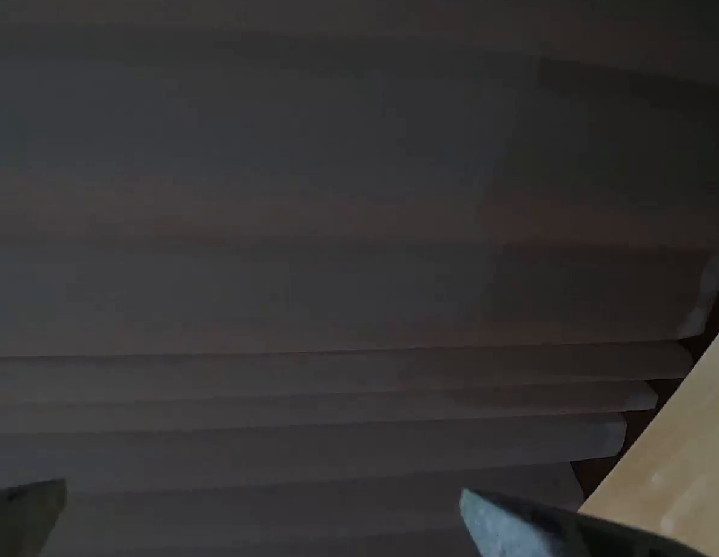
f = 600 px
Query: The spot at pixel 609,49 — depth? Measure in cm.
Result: I'd estimate 76.4 cm.
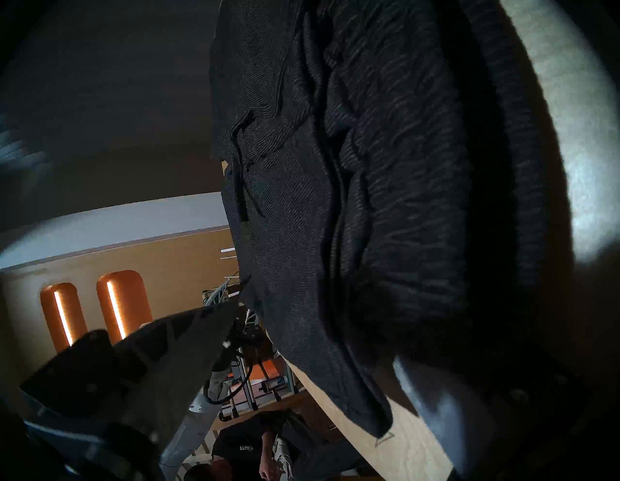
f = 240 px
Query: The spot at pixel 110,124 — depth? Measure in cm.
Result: I'd estimate 134.1 cm.
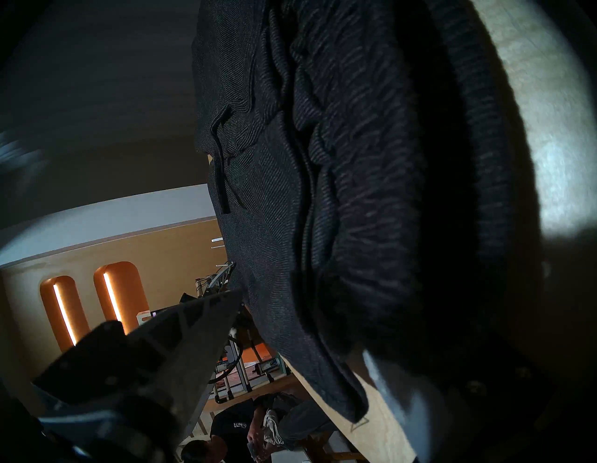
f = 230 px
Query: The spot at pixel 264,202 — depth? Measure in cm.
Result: I'd estimate 14.8 cm.
